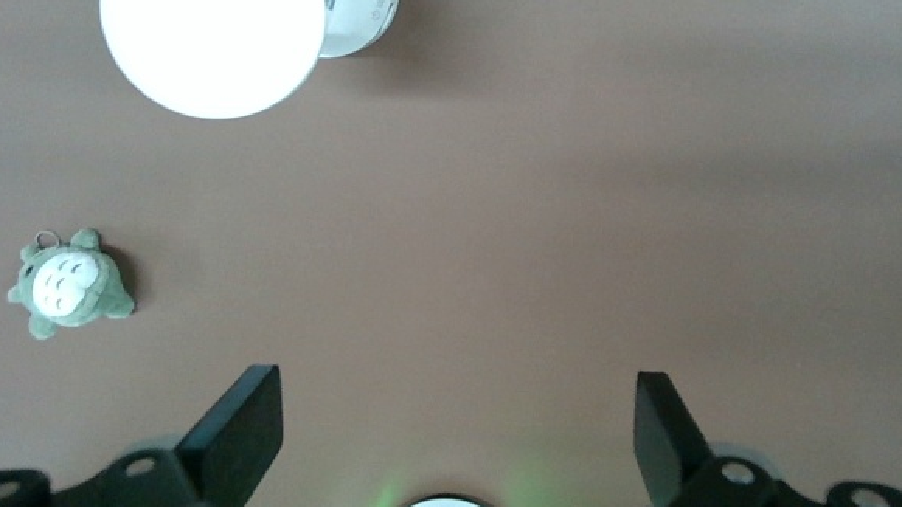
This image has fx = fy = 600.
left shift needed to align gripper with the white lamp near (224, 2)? yes
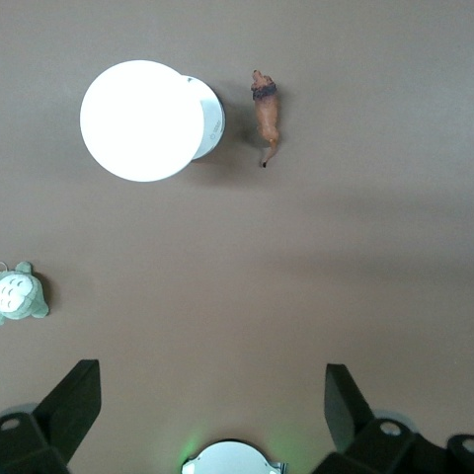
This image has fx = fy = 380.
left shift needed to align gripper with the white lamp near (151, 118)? yes
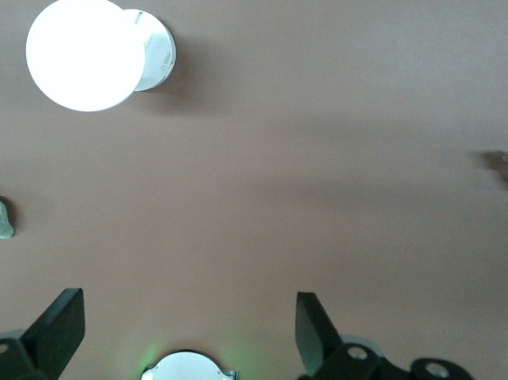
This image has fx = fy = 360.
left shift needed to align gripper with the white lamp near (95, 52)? yes
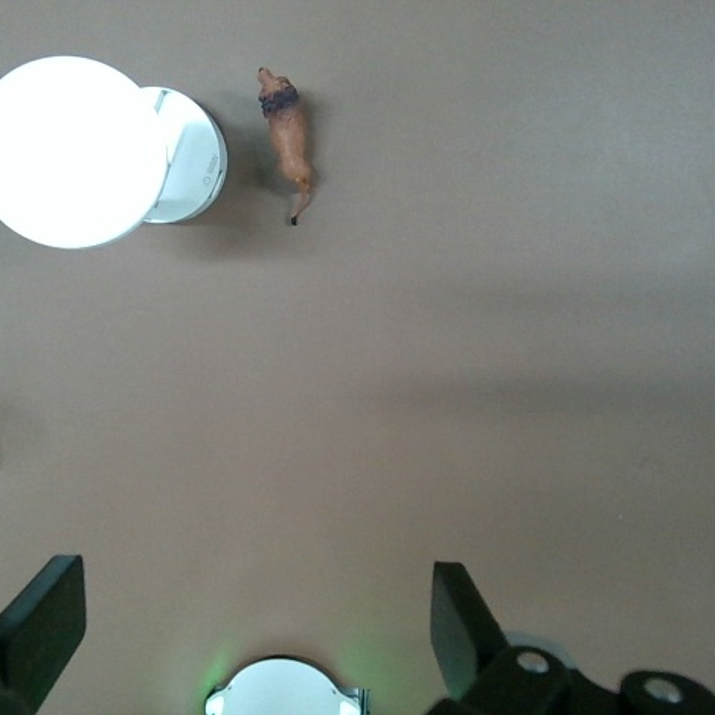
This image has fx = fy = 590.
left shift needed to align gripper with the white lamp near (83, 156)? yes
